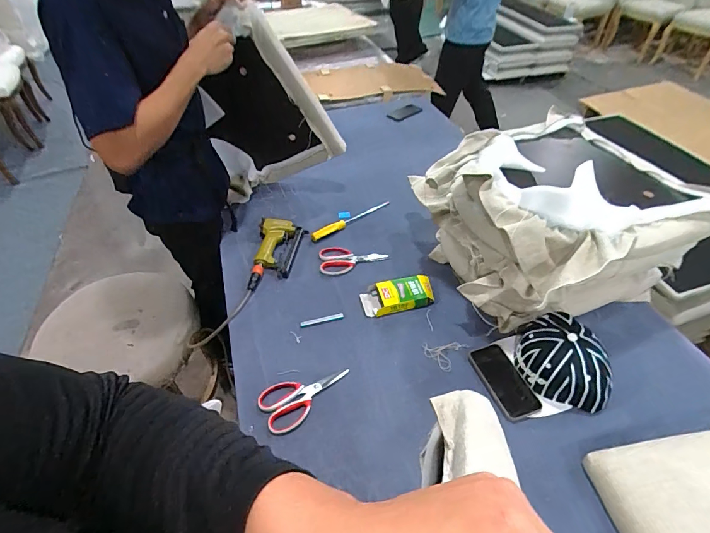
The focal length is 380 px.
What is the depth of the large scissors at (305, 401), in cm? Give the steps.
Edges: (259, 408), (349, 370)
True size across the line of sight ≈ 20.2 cm
Size in pixels = sqrt((349 - 259)^2 + (408 - 370)^2) = 98 px
Depth = focal length * true size / size in pixels = 380 * 20.2 / 98 = 78.3 cm
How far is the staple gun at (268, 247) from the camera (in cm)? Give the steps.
Edges: (269, 217), (253, 291)
True size across the line of sight ≈ 20.7 cm
Size in pixels = sqrt((269 - 253)^2 + (291 - 217)^2) = 76 px
Depth = focal length * true size / size in pixels = 380 * 20.7 / 76 = 103.5 cm
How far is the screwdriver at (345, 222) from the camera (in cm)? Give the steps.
Edges: (311, 238), (388, 201)
True size across the line of sight ≈ 26.0 cm
Size in pixels = sqrt((388 - 311)^2 + (238 - 201)^2) = 85 px
Depth = focal length * true size / size in pixels = 380 * 26.0 / 85 = 116.2 cm
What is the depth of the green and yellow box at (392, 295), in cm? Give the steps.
Edges: (361, 303), (432, 287)
True size across the line of sight ≈ 18.1 cm
Size in pixels = sqrt((432 - 361)^2 + (303 - 287)^2) = 73 px
Depth = focal length * true size / size in pixels = 380 * 18.1 / 73 = 94.2 cm
